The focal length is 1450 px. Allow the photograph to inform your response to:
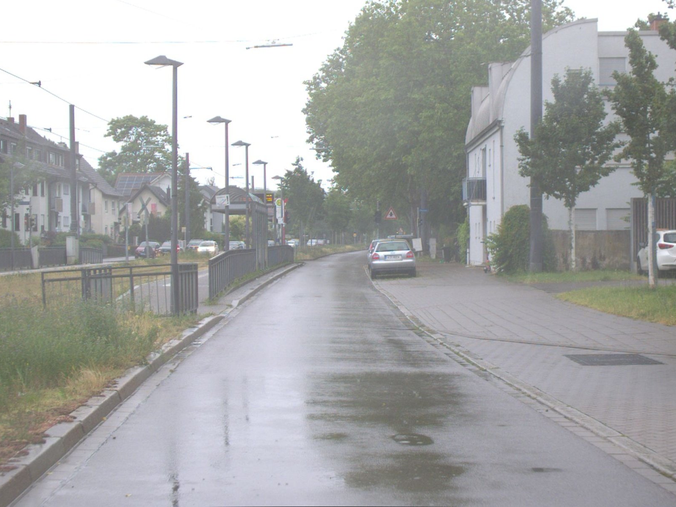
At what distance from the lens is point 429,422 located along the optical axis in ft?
38.2

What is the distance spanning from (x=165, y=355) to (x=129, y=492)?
318 inches

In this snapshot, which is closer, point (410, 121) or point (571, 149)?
point (571, 149)

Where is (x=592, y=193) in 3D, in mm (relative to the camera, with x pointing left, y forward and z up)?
(-9395, 53571, 2197)

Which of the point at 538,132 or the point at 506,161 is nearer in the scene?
the point at 538,132

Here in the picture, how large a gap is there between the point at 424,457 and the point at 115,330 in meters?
6.31

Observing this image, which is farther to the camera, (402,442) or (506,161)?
(506,161)

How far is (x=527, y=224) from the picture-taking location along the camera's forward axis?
49605mm

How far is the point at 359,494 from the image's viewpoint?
27.8ft

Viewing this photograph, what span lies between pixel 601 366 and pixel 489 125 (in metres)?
48.2

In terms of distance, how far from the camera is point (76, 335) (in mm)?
14014

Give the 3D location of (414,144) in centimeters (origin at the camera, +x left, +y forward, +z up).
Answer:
(-395, 7508, 560)

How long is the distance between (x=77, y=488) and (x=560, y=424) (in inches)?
177

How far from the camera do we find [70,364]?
13289 mm

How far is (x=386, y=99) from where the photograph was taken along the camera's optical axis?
75182 mm

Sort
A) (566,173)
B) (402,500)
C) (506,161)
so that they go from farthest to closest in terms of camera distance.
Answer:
1. (506,161)
2. (566,173)
3. (402,500)

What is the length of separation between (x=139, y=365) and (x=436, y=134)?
5887 cm

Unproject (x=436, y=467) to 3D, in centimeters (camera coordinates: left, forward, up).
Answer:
(-64, 947, -139)

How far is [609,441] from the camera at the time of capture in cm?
1078

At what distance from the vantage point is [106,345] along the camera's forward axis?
14658 mm

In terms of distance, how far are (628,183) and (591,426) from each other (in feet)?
141

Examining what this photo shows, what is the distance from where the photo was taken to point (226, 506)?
8133mm

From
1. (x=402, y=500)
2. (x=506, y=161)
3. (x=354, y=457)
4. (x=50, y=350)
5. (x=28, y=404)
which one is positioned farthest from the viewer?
(x=506, y=161)
